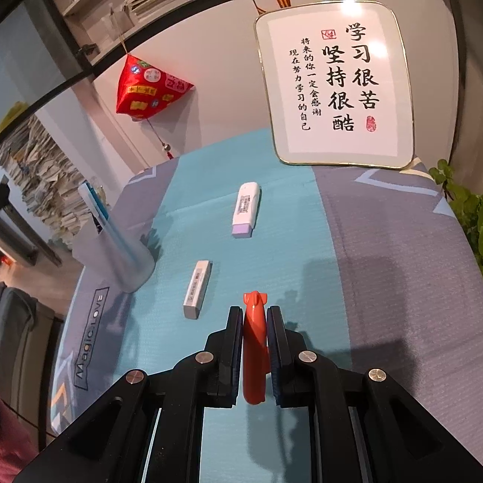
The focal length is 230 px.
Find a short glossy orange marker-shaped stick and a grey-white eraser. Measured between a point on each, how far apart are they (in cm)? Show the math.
Short glossy orange marker-shaped stick: at (256, 363), depth ≈ 10.7 cm
Grey-white eraser: at (194, 295), depth ≈ 22.5 cm
Difference across the image ≈ 6.3 cm
Depth difference = 22.5 − 10.7 = 11.8 cm
Distance = √(difference across the image² + depth difference²) = √(6.3² + 11.8²) = 13.4 cm
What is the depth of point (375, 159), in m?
0.246
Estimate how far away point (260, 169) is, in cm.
32.4
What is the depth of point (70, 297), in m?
1.220
